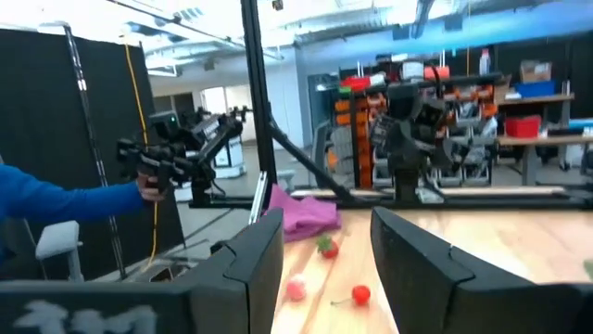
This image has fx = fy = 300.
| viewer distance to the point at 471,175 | 2.19 metres. |
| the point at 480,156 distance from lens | 2.14 metres. |
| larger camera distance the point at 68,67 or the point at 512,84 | The point at 512,84. |
